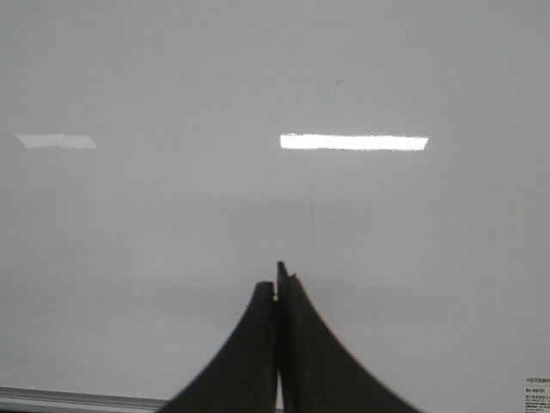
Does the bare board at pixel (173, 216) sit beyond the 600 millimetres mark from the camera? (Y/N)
N

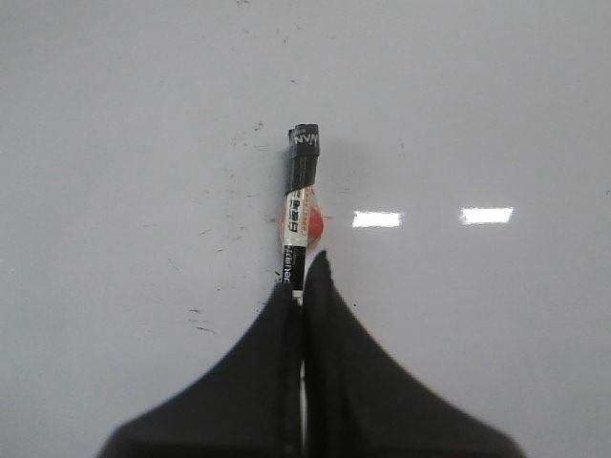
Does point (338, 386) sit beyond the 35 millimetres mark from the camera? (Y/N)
Y

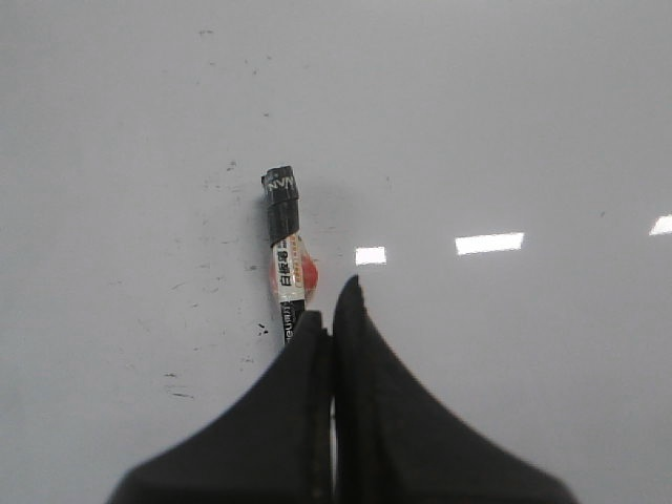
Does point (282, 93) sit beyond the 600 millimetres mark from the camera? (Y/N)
N

